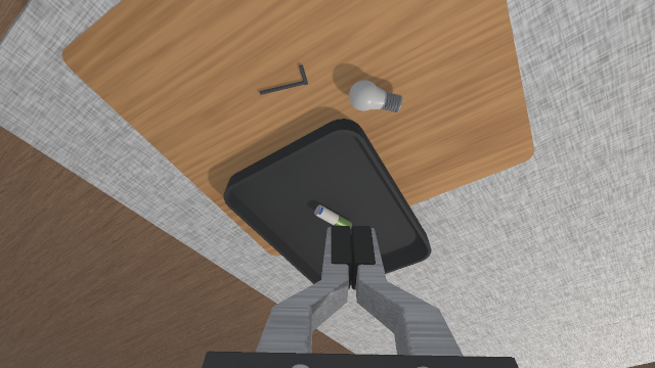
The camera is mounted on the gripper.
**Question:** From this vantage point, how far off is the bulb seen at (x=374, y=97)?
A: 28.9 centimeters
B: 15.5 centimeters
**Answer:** A

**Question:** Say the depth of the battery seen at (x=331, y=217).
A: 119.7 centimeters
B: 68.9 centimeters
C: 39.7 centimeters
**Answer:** C

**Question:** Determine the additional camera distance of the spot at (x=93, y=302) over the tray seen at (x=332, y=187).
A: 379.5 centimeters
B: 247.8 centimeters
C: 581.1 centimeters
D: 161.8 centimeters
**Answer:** D

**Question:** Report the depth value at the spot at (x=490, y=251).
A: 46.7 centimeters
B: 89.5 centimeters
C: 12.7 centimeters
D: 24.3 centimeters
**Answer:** A

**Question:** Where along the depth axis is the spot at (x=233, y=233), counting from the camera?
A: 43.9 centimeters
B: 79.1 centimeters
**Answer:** A

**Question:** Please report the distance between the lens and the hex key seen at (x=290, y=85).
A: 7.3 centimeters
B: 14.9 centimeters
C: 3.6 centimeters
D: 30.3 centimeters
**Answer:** D

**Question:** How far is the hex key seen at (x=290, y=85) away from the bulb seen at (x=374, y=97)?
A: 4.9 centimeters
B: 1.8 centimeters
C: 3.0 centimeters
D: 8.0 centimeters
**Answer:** D

